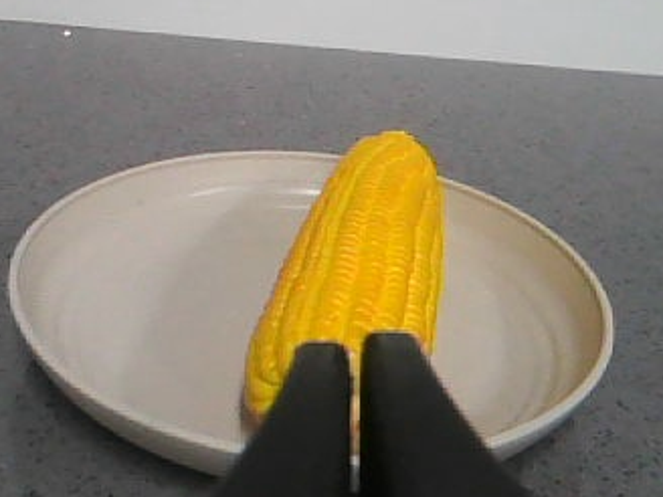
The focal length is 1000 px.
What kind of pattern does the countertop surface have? Fine speckles
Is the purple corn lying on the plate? There is corn lying on the plate, but it is yellow, not purple.
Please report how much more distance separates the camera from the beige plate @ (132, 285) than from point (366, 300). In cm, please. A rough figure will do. 6
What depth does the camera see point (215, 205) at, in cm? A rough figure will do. 41
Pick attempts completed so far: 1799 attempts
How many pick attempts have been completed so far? So far, 1799 pick attempts have been completed.
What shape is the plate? The plate is round with a raised rim.
